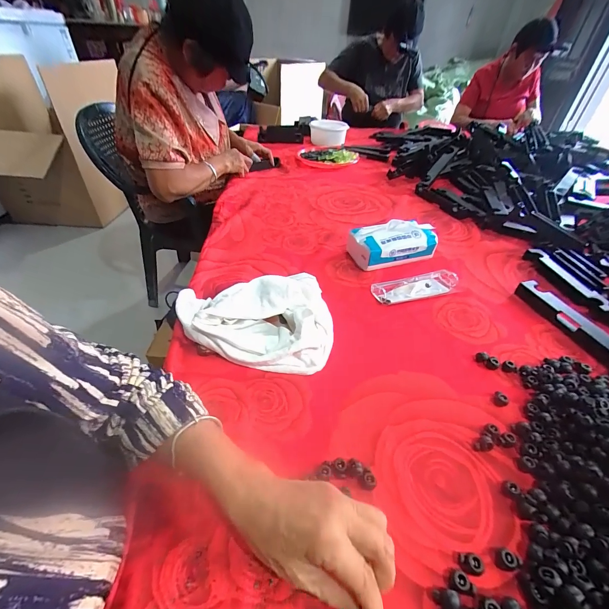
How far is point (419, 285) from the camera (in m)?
0.54
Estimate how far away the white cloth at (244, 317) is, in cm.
44.6
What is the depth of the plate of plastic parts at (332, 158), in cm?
116.6
